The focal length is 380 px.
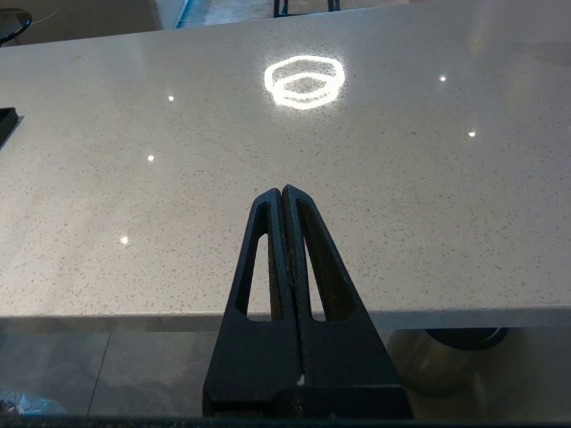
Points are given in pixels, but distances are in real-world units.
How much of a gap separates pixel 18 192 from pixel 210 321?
30.9 cm

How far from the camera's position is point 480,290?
1.089 ft

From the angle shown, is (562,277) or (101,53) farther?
(101,53)

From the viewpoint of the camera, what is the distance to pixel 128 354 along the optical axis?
1.118m

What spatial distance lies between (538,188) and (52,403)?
1.020 metres

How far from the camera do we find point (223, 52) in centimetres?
63.9

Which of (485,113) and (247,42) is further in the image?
(247,42)

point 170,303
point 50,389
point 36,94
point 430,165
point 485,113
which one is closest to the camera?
point 170,303

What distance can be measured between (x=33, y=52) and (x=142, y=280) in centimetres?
61.6

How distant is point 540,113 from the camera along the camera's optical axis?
0.483m

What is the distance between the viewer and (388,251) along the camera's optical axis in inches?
14.25

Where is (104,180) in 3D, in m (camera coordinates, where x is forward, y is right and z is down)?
(0.447, -0.220, -0.041)

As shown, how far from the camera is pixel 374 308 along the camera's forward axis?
1.067 feet

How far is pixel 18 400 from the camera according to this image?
77.2 cm

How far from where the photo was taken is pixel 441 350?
85.9cm

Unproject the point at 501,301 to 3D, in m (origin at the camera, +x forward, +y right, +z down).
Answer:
(0.324, 0.174, 0.071)

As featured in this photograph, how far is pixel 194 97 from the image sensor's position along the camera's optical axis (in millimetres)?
554

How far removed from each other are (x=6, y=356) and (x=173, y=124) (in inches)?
43.29

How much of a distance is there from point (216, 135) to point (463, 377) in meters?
0.851

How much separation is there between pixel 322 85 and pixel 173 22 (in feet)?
6.619

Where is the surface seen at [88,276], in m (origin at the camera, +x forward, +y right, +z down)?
(0.359, -0.193, 0.061)

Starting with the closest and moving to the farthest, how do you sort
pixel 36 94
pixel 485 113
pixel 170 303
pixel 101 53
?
pixel 170 303 → pixel 485 113 → pixel 36 94 → pixel 101 53

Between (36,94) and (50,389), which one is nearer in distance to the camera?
(36,94)
